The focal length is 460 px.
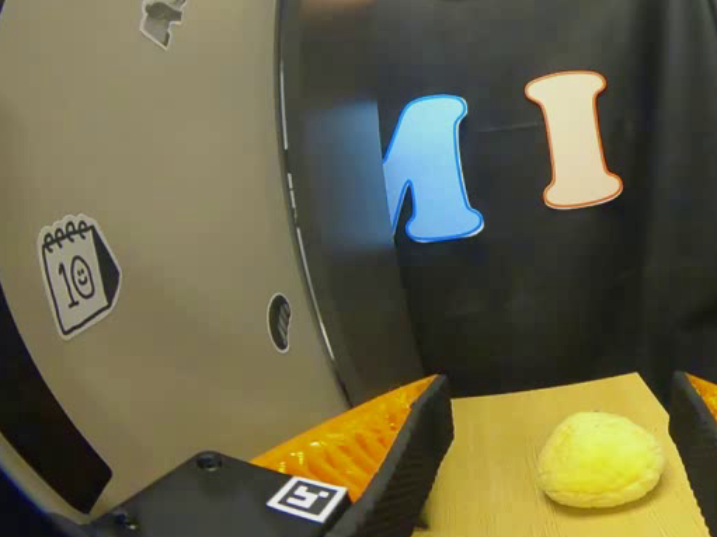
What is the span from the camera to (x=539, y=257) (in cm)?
75.8

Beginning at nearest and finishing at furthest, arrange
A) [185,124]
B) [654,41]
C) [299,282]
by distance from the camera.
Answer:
[185,124] < [299,282] < [654,41]

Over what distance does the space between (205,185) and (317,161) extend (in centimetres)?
13.4

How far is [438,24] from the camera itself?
72.3 cm

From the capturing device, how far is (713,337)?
0.69 metres

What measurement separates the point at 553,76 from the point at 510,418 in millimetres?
717

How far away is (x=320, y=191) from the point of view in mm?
369

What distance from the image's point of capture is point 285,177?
0.34m

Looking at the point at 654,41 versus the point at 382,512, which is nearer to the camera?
the point at 382,512

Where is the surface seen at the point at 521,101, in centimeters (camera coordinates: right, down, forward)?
(27.7, -34.0, 71.0)

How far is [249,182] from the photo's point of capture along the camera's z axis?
0.30 m

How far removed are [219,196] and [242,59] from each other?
10.7 cm

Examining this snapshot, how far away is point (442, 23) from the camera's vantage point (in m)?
0.72

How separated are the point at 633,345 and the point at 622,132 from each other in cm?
49.4

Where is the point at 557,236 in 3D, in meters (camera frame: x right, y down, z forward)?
(0.355, -0.063, 0.742)

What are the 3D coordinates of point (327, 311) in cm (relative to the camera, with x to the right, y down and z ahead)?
(-2.6, 3.9, 36.3)

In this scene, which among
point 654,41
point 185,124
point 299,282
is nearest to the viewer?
point 185,124

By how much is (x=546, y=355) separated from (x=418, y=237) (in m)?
0.36

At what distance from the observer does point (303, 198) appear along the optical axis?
344 mm

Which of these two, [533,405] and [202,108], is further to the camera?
[533,405]

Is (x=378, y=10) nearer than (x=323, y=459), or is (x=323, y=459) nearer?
(x=323, y=459)

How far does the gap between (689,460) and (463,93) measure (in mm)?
771

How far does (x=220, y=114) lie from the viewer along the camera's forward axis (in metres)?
0.26
